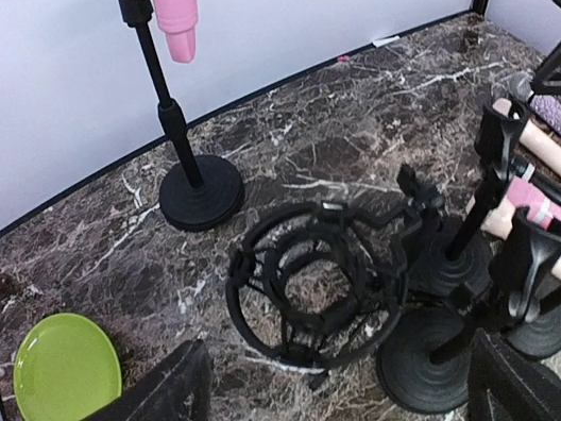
Prompt: From the camera's view, to reach the green plate at (67, 368), which way must the stand at (202, 187) travel horizontally?
Response: Left.

Prompt: Compared to the stand at (202, 187), which way vertically is the green plate at (67, 368) in the image, down or up?
Response: Down.

